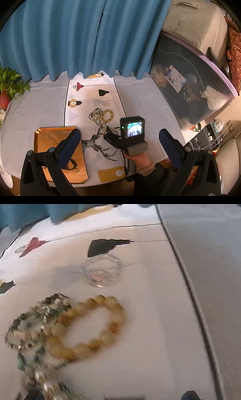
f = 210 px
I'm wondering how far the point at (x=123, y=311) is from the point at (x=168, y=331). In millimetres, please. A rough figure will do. 48 millimeters.
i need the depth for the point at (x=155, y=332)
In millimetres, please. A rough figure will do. 174 millimeters.
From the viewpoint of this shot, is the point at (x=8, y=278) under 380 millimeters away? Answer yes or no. Yes.
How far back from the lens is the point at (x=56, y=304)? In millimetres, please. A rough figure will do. 219 millimeters.
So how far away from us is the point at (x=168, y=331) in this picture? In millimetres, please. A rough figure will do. 172 millimeters.
